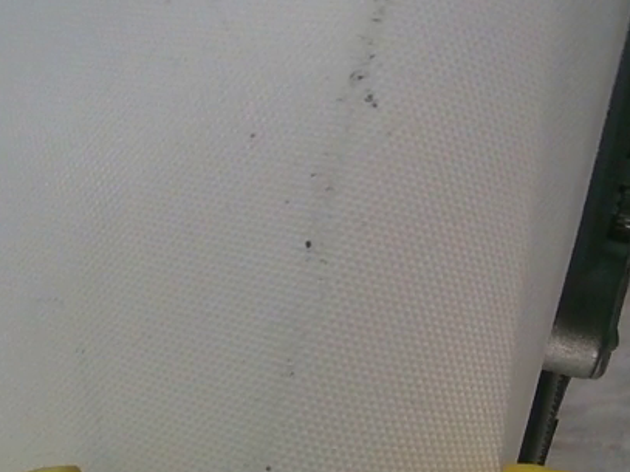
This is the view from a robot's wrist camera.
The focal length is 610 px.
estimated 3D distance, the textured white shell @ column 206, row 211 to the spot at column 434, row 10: 4.9 cm
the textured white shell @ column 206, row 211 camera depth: 10.1 cm
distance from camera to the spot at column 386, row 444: 8.6 cm
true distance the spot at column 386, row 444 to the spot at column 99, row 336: 5.1 cm
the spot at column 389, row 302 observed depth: 9.1 cm
